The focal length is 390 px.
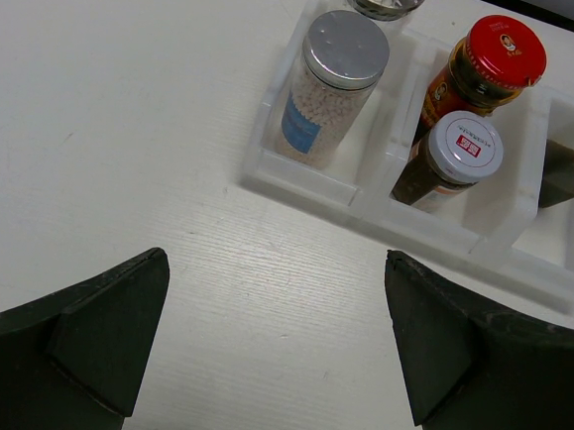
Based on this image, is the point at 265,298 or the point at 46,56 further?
the point at 46,56

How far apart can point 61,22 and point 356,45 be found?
323 millimetres

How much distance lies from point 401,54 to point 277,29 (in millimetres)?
147

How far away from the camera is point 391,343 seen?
13.86 inches

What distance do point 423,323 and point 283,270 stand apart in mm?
255

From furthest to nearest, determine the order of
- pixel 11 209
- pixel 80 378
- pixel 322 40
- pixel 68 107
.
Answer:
pixel 68 107 → pixel 11 209 → pixel 322 40 → pixel 80 378

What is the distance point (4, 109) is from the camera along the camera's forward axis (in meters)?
0.36

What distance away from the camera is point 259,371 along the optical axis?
1.074 ft

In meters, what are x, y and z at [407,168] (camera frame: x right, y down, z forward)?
(0.110, -0.042, 0.353)

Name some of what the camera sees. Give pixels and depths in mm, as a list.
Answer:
- silver lid [347,50]: 252 mm

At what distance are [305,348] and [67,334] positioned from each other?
0.28 metres

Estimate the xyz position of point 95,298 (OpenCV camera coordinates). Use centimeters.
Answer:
(-4.7, 2.1, 9.5)

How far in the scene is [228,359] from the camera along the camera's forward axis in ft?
1.07

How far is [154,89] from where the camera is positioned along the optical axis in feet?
1.28

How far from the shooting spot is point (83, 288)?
0.10 m

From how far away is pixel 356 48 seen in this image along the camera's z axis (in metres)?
0.25

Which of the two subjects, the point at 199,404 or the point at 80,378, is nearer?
the point at 80,378

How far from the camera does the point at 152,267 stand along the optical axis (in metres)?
0.13
